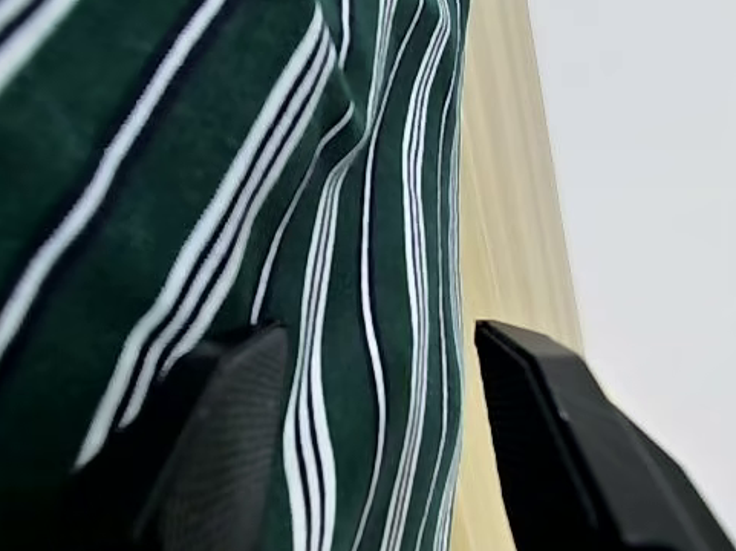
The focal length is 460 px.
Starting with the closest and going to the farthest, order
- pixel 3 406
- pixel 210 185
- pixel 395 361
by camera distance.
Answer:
1. pixel 3 406
2. pixel 210 185
3. pixel 395 361

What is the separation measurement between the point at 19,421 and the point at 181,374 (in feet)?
0.07

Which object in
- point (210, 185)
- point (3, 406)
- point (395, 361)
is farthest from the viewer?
point (395, 361)

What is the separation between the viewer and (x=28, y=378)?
0.06 m

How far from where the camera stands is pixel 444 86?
0.686 feet

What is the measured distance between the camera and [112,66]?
75mm

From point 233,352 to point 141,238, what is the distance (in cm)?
2.7

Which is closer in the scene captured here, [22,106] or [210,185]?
[22,106]

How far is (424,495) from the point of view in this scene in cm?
16.4

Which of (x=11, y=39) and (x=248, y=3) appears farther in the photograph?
(x=248, y=3)

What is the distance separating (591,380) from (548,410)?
0.01m

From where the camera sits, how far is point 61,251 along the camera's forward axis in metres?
0.07

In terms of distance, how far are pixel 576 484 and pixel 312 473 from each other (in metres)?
0.07

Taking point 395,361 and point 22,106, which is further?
point 395,361

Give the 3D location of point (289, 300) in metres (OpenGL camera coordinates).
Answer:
(-0.020, -0.006, -0.115)

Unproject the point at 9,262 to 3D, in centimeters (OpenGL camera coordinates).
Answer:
(-5.1, 0.2, -6.3)

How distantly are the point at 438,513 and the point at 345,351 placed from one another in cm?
8.7

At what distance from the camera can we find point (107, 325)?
0.244 ft

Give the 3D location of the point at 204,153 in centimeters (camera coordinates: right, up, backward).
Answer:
(-3.2, 2.3, -8.9)

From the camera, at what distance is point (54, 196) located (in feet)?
0.22

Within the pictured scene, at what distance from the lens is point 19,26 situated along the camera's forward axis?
64 mm

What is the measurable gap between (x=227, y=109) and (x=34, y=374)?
5.9 cm

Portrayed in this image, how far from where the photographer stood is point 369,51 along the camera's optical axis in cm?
15.0
